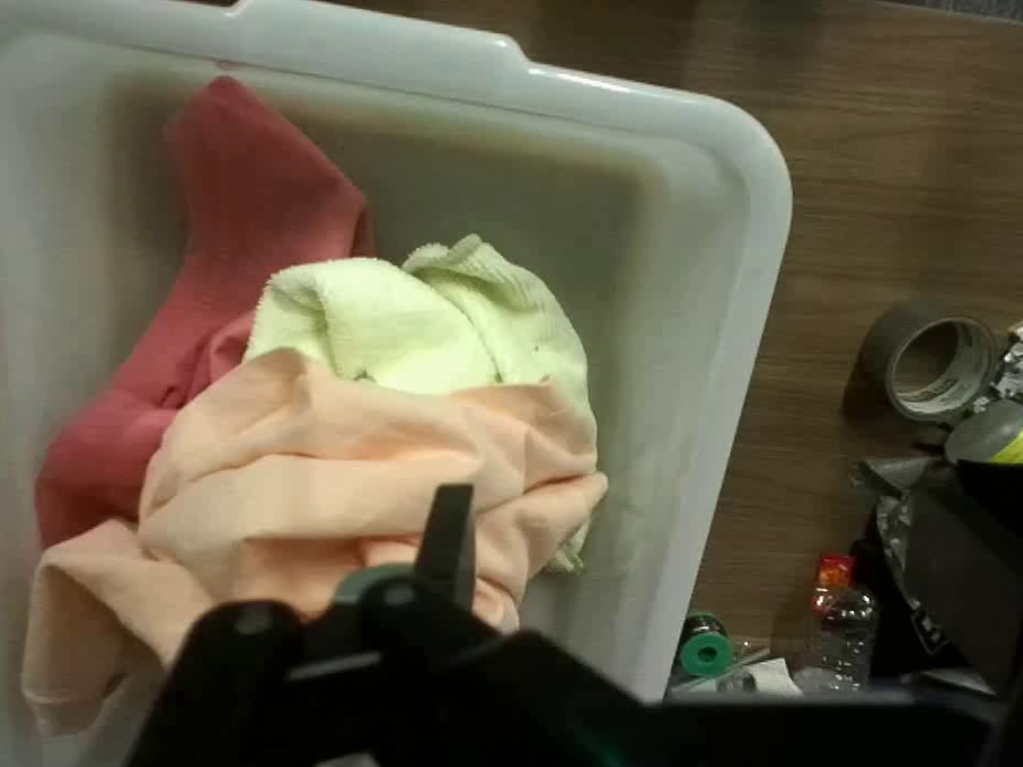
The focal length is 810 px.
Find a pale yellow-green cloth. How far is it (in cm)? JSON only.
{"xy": [450, 320], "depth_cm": 29.5}
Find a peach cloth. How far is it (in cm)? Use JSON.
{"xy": [317, 476], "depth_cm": 25.4}
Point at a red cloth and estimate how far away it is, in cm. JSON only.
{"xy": [257, 198], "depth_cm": 31.9}
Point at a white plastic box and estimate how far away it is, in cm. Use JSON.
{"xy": [770, 198], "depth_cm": 26.1}
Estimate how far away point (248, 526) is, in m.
0.25
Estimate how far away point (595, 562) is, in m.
0.39
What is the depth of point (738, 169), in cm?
25.9
